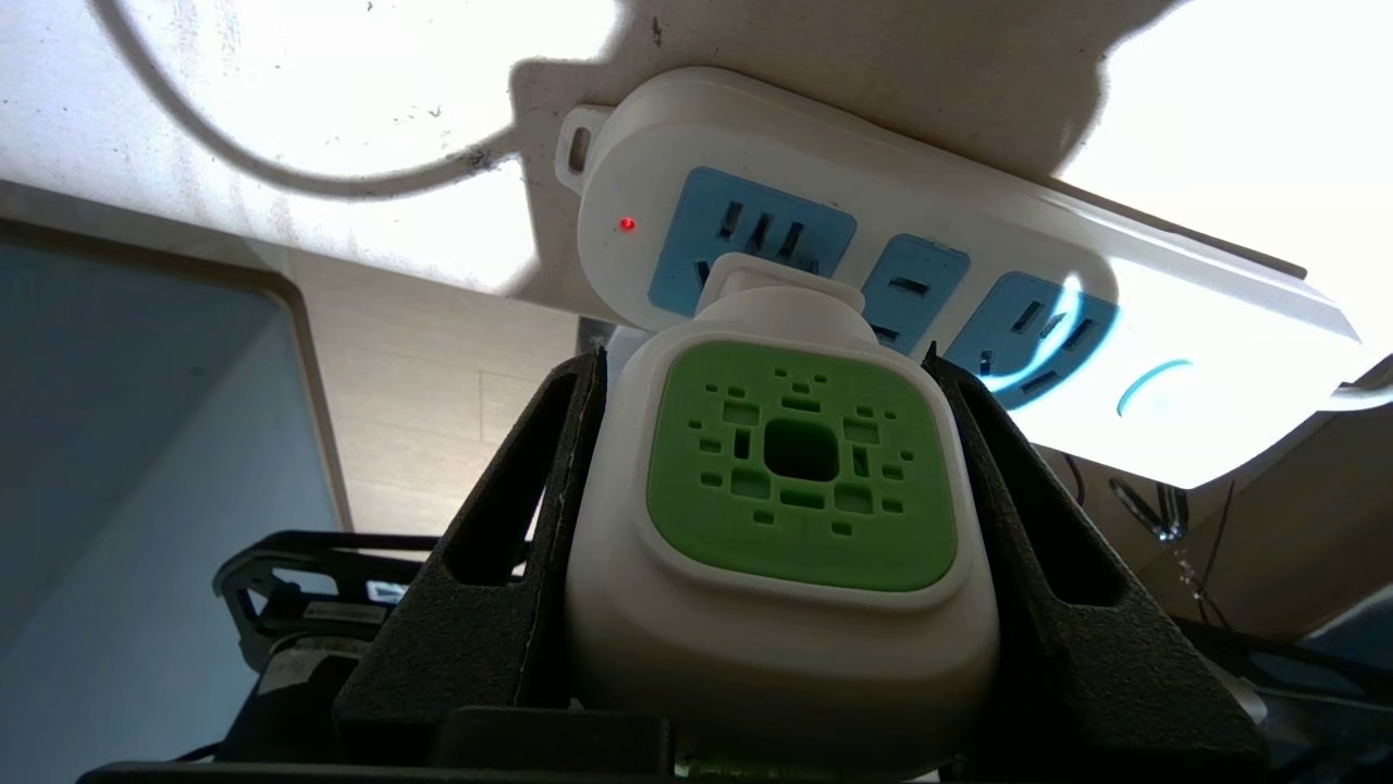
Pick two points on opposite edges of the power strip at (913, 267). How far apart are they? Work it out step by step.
Actual size ≈ 18.0 cm
Opposite edges: (556, 161), (1331, 391)
Size in pixels = √((1331 - 556)² + (391 - 161)²) = 808 px
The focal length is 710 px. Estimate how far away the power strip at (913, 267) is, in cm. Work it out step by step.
Distance = focal length × actual size / size in pixels = 710 × 18.0 / 808 = 15.8 cm
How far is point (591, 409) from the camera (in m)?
0.104
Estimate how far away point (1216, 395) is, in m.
0.158
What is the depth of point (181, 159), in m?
0.167
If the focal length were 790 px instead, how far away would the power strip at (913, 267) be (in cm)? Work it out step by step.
Distance = focal length × actual size / size in pixels = 790 × 18.0 / 808 = 17.6 cm
